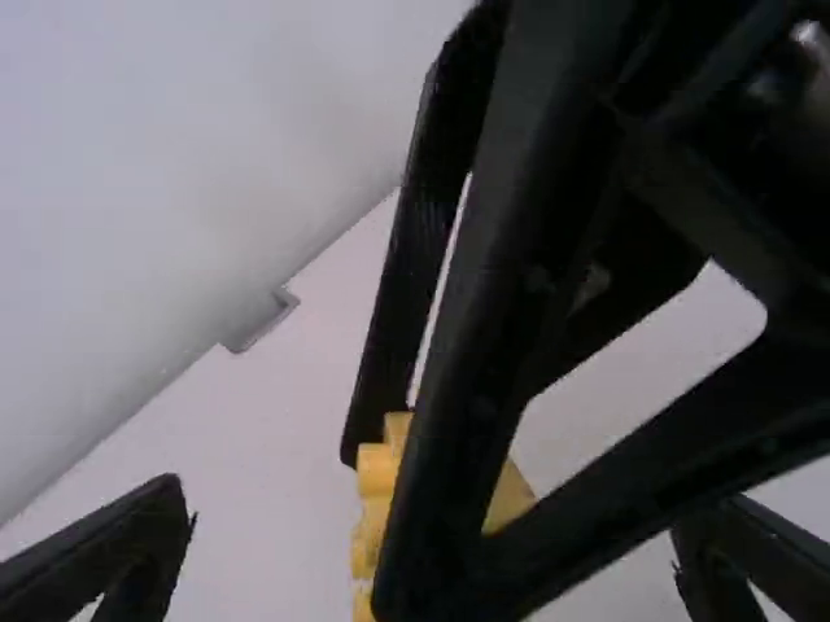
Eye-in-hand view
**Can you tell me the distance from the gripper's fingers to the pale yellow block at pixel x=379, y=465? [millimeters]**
19 millimeters

